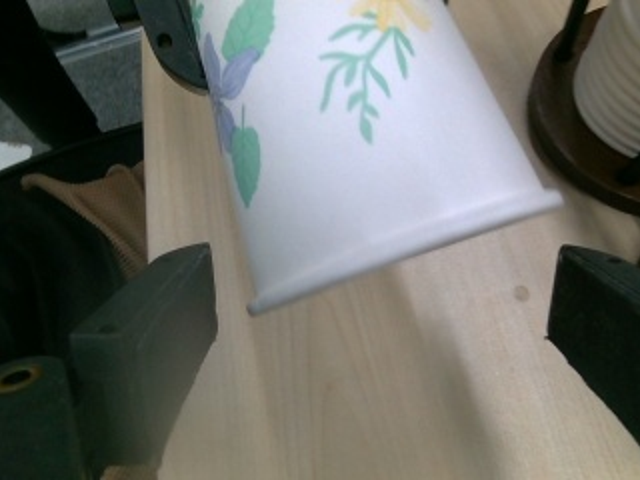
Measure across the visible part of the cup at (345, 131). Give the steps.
Physical size: about 5.0 cm
Opposite edges: (224, 156), (497, 102)
Size in pixels = sqrt((497 - 224)^2 + (156 - 102)^2) = 278 px
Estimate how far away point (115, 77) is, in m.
1.14
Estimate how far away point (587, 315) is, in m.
0.08
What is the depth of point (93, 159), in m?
0.39
